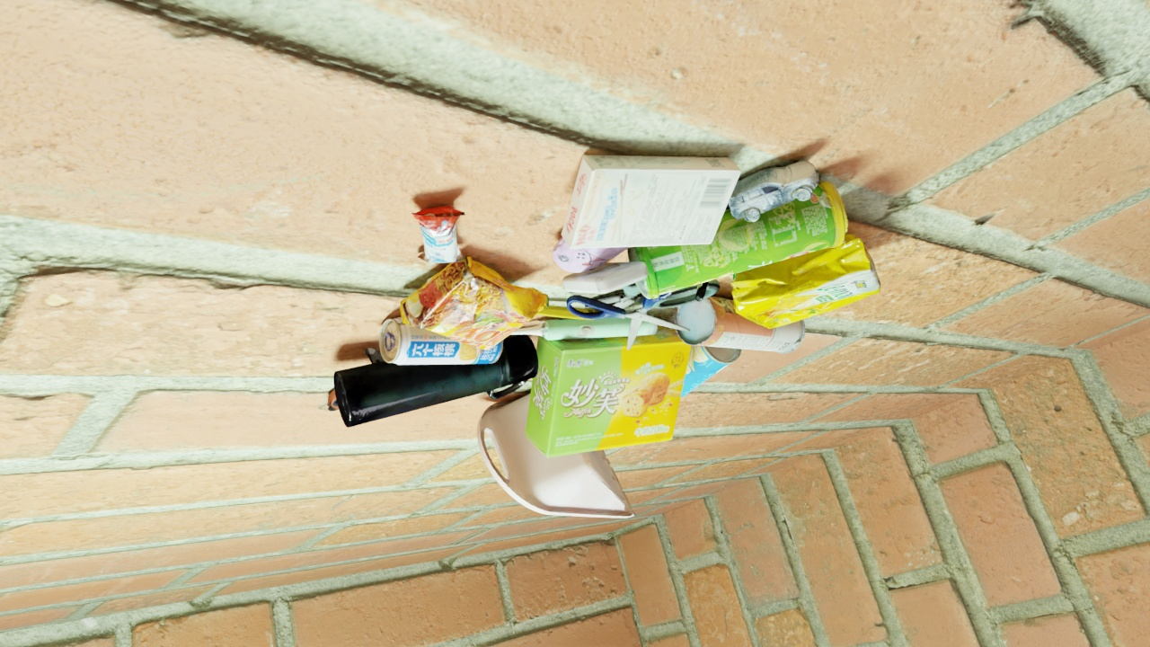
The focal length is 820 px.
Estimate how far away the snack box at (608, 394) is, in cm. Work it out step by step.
Opposite edges: (529, 395), (682, 394)
Real size across the line of sight ≈ 20.7 cm
Apparent size = √((682 − 529)² + (395 − 394)²) = 153 px
Depth = focal length × real size / apparent size = 820 × 20.7 / 153 = 110.9 cm
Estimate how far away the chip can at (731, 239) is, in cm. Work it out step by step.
Opposite edges: (639, 284), (846, 219)
Real size across the line of sight ≈ 22.8 cm
Apparent size = √((846 − 639)² + (284 − 219)²) = 217 px
Depth = focal length × real size / apparent size = 820 × 22.8 / 217 = 86.2 cm
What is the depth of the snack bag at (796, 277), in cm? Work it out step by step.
Opposite edges: (734, 310), (871, 260)
Real size across the line of sight ≈ 17.7 cm
Apparent size = √((871 − 734)² + (310 − 260)²) = 146 px
Depth = focal length × real size / apparent size = 820 × 17.7 / 146 = 99.4 cm
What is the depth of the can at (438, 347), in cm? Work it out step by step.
Opposite edges: (379, 337), (498, 359)
Real size across the line of sight ≈ 13.8 cm
Apparent size = √((498 − 379)² + (359 − 337)²) = 121 px
Depth = focal length × real size / apparent size = 820 × 13.8 / 121 = 93.5 cm
